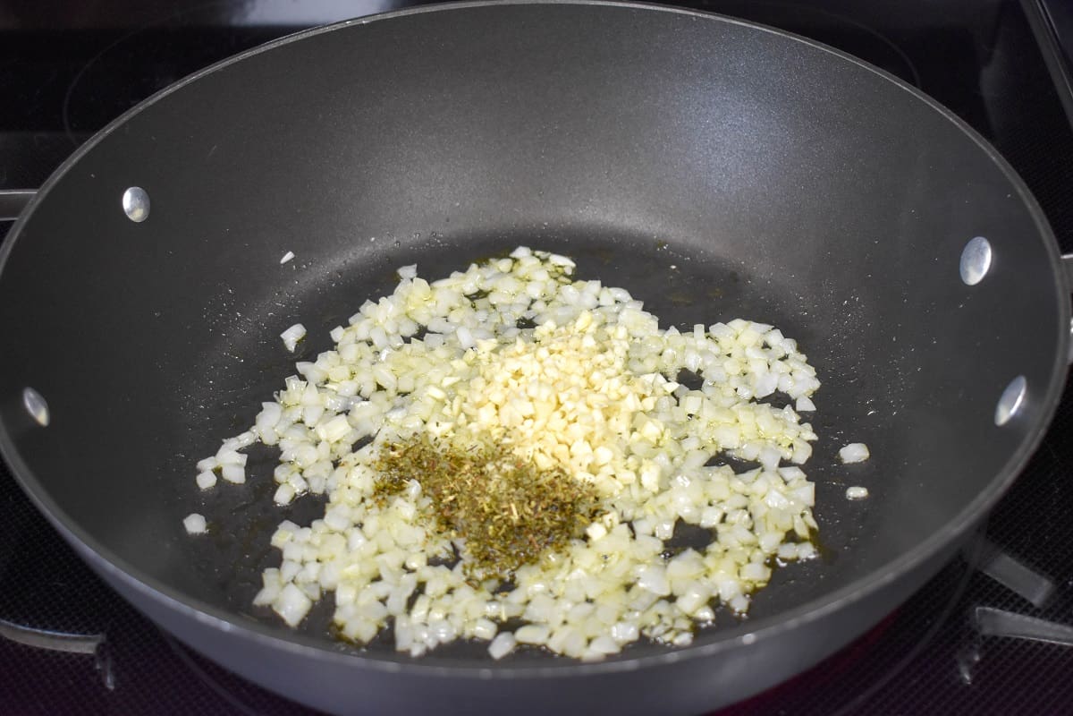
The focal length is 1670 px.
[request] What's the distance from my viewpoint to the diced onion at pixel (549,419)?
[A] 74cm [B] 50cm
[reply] [B] 50cm
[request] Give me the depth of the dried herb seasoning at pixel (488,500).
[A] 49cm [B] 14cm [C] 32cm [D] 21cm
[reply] [A] 49cm
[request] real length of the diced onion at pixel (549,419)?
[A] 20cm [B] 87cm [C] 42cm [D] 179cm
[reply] [A] 20cm
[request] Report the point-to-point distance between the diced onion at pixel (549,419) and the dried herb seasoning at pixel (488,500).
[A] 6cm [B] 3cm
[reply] [B] 3cm
